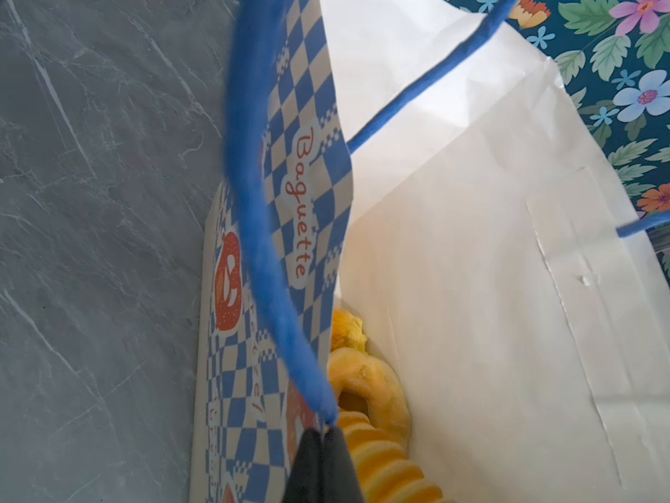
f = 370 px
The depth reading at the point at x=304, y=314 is 106 mm.
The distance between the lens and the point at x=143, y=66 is 409 mm.
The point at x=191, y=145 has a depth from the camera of 404 mm.
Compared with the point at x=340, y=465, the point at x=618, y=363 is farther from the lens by 107 mm.
